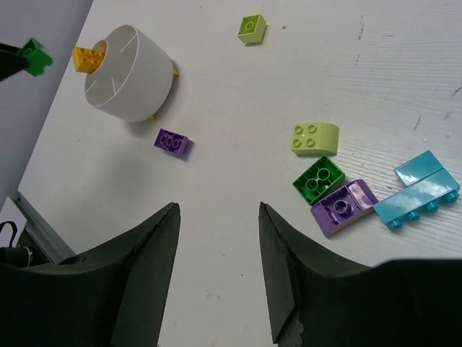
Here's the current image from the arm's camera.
Operator: From the camera's view, the small purple brick near (350, 202) is not on which side of the lime green brick near (253, 28): right or left?
Robot: left
Operator: If columns are counted from the image's left edge, is the lime green brick near (253, 28)'s column number minus the yellow brick near (87, 59)'s positive or negative?
Robot: positive
Operator: A rope from the camera is just long enough to reach the yellow brick near (87, 59). Would it reach the small purple brick near (350, 202) too?
Robot: yes
Operator: Which side of the small purple brick near (350, 202), left or right from the camera's view, is farther from the yellow brick near (87, 59) for a hand to reach in?
Robot: right
Operator: Reading the picture as a north-up map, is the yellow brick near (87, 59) further north than the small purple brick near (350, 202)?
Robot: yes
Operator: If you crop this photo from the bottom edge upward, is the yellow brick near (87, 59) the last of the two to be cut away, compared with the small purple brick near (350, 202)?
Robot: yes
